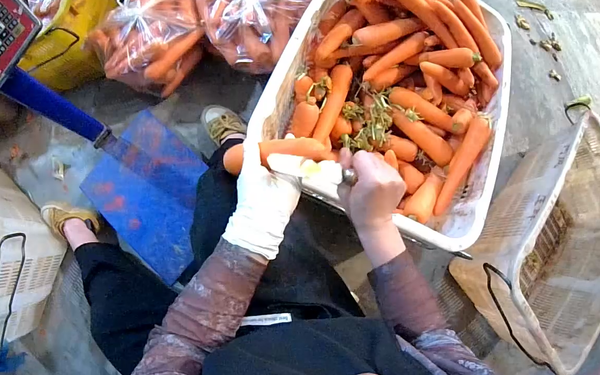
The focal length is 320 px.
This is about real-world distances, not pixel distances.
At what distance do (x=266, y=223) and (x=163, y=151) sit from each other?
0.542 m

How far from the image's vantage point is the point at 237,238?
14.02 inches

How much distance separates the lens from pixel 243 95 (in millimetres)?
914

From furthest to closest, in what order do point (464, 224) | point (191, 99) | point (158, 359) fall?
point (191, 99), point (464, 224), point (158, 359)

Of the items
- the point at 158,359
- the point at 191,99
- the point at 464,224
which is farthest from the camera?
the point at 191,99

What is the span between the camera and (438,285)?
850mm

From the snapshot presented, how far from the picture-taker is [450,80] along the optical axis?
638 mm

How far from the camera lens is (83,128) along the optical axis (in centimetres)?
67.4

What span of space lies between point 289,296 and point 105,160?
670 millimetres

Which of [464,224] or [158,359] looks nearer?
[158,359]

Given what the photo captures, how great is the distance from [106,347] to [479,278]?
2.849 ft

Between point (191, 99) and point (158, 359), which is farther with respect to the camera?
point (191, 99)

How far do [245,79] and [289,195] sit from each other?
653 mm

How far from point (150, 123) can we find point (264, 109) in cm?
42.0

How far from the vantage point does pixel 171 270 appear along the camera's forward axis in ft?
2.411

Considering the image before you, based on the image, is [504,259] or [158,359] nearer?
[158,359]

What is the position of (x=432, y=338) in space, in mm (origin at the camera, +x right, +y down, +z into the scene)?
(180, 196, 366)

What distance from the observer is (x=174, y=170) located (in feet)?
2.544

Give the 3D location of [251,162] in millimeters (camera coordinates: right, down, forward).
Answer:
(-61, -31, 398)

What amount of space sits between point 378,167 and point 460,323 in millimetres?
762

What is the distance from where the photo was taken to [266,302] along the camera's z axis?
1.364 feet

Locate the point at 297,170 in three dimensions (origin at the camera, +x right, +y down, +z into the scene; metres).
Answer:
(-0.003, -0.019, 0.360)

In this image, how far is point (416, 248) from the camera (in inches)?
32.88
